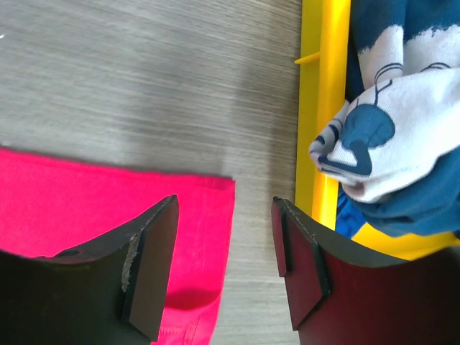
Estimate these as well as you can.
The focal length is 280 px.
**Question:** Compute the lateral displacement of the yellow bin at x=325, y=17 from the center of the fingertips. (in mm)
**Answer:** 56 mm right

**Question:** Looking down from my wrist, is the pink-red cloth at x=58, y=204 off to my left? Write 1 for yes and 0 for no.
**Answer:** 1

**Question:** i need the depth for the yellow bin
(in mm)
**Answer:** 158 mm

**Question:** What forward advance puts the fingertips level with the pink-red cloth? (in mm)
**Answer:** 22 mm

